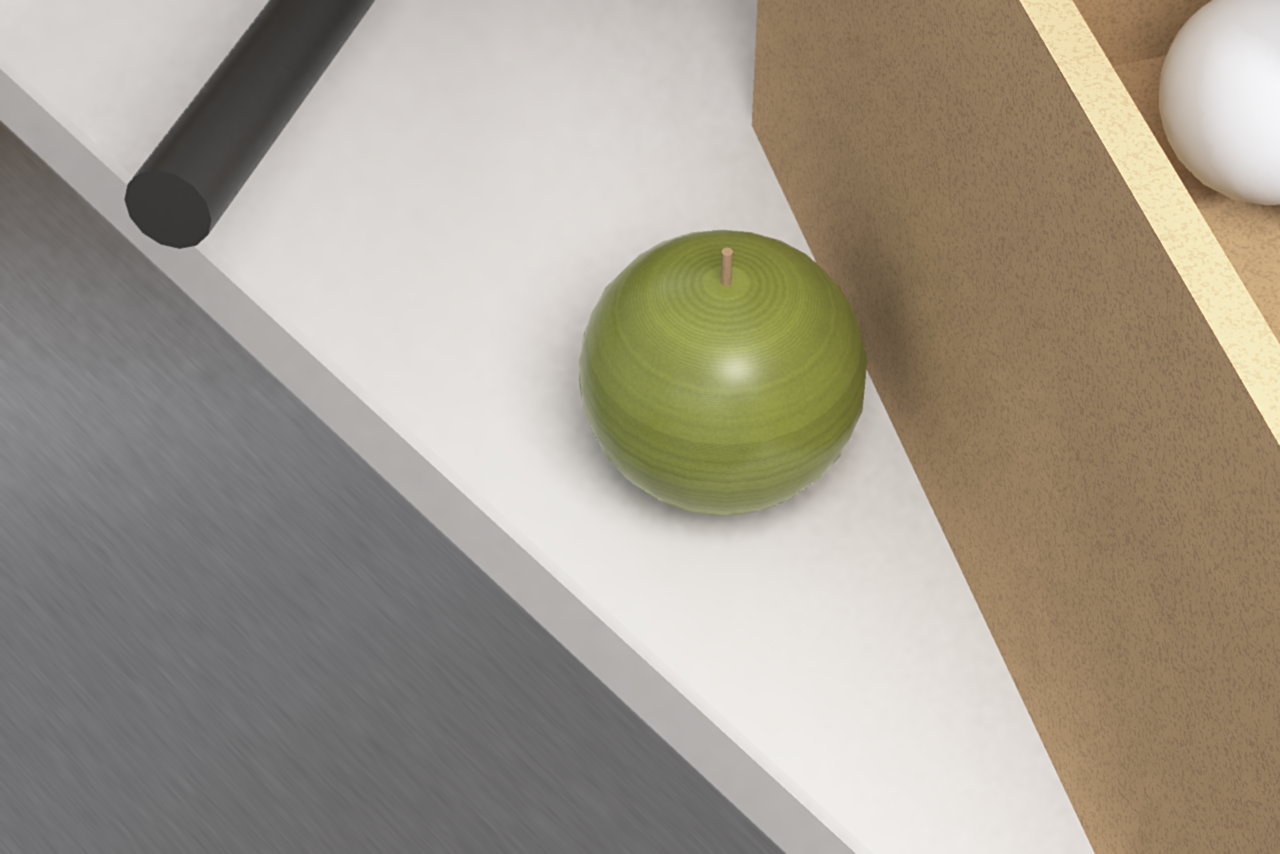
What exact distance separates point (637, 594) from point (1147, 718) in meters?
0.143

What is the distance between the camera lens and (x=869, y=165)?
651 millimetres

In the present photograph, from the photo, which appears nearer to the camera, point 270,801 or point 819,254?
point 819,254

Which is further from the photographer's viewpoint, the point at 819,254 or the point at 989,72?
the point at 819,254

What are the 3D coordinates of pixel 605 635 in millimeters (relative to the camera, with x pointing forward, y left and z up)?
(649, 8, -50)

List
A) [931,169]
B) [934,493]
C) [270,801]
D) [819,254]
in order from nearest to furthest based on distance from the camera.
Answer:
[931,169]
[934,493]
[819,254]
[270,801]

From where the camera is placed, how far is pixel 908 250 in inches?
25.03

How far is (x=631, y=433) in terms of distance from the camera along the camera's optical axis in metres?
0.629

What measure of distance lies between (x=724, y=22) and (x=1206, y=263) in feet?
1.027

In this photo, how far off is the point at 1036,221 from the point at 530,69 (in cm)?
24.9

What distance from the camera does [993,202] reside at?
571mm

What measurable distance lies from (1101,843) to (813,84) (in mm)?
204

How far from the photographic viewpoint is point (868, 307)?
0.679 metres

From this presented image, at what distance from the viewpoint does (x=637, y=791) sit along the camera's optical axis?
1482mm

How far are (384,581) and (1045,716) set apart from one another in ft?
3.233

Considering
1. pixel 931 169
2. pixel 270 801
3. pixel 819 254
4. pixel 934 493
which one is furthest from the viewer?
pixel 270 801

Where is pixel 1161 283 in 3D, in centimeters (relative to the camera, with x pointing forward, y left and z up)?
(49.2, -9.4, 2.6)

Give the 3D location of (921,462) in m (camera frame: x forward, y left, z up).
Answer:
(0.665, -0.068, -0.009)

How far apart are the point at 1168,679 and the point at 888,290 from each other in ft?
0.509

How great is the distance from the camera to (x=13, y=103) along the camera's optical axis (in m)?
0.774

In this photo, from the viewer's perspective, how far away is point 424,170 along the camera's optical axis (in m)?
0.738

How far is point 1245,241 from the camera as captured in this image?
0.718m
